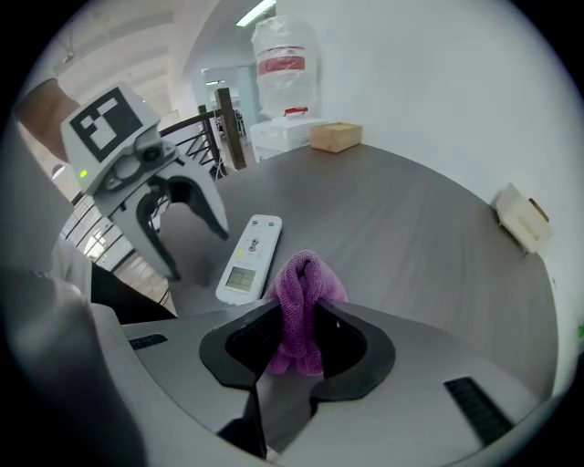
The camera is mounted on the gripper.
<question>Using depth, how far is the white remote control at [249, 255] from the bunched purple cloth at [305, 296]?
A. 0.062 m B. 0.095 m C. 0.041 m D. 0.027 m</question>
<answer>B</answer>
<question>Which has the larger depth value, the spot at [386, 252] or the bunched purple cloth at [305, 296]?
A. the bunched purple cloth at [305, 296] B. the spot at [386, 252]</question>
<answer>B</answer>
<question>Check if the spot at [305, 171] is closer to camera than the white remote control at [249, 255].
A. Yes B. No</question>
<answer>B</answer>
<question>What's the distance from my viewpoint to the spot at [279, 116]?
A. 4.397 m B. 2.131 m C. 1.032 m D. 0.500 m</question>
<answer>D</answer>
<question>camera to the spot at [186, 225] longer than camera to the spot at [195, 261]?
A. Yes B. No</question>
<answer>A</answer>
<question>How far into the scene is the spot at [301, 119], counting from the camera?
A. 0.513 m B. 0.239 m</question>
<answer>A</answer>
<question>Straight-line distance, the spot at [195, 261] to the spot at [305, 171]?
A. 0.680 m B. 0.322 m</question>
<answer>B</answer>
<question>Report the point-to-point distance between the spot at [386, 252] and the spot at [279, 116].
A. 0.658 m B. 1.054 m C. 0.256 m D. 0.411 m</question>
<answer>A</answer>
